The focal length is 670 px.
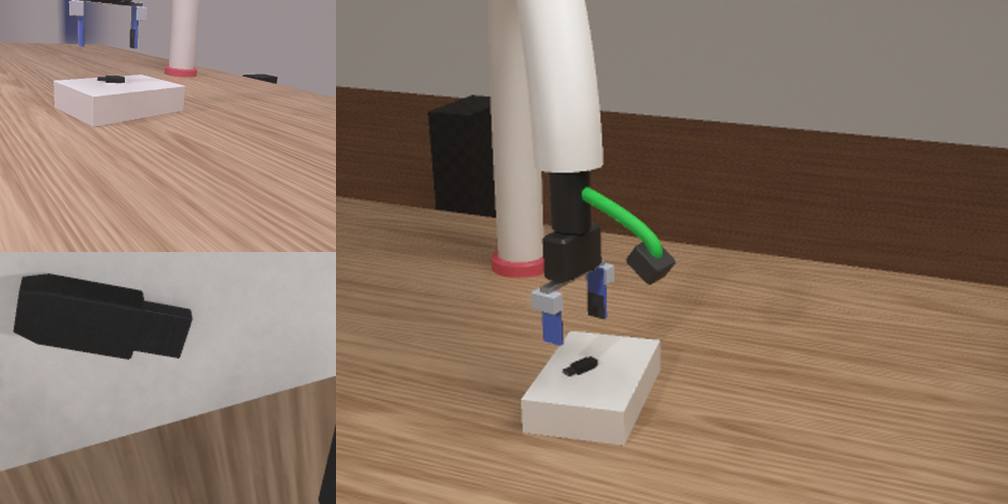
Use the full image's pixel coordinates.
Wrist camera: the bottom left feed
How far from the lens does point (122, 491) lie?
0.855 ft

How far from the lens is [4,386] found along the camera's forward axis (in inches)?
6.88

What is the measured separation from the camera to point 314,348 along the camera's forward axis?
17.3 cm

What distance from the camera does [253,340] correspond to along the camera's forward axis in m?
0.170

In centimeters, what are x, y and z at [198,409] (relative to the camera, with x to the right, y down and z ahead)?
(0.8, 0.9, 18.3)

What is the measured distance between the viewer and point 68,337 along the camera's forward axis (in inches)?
6.12

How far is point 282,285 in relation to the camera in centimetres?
16.1

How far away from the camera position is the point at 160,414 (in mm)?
184

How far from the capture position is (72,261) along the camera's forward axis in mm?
154
